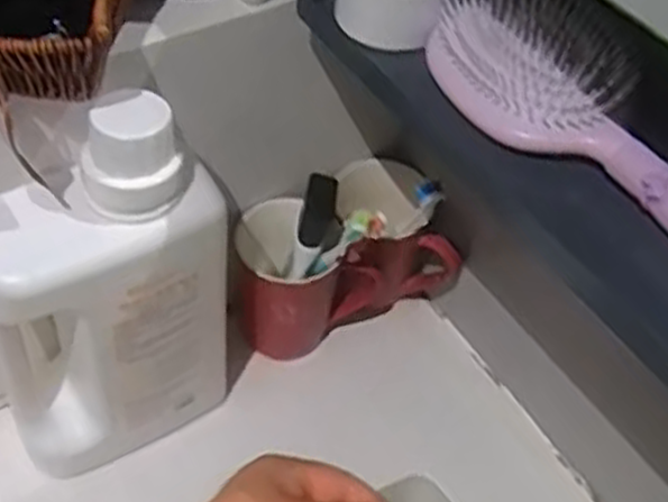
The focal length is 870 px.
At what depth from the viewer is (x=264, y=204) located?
2.242 feet

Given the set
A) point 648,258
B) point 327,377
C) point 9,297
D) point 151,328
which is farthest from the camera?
point 327,377

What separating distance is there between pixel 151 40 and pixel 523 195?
0.310m

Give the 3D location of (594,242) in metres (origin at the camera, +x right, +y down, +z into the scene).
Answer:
(0.186, -0.007, 0.655)

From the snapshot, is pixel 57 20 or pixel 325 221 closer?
pixel 57 20

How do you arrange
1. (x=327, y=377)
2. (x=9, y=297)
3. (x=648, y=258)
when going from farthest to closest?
(x=327, y=377), (x=648, y=258), (x=9, y=297)

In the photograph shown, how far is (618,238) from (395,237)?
154mm

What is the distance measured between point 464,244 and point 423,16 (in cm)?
27.8

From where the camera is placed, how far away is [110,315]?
524 mm

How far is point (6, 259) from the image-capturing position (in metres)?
0.478

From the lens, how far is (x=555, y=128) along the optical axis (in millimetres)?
430

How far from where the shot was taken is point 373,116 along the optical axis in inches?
26.93

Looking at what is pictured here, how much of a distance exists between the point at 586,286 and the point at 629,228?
2.40 inches

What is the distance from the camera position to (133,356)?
56.8 cm

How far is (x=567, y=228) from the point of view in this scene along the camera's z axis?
66.5cm

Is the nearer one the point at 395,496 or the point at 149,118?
the point at 149,118

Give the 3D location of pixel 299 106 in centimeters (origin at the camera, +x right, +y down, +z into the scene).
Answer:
(-2.6, -10.7, 64.0)

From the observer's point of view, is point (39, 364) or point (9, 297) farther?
point (39, 364)

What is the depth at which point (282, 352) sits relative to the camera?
2.360 feet

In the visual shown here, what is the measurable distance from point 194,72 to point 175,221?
0.109 metres

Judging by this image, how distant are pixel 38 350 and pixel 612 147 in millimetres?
440

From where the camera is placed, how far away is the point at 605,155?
0.423m

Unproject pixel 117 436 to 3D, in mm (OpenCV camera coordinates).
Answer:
(-157, 135, 632)
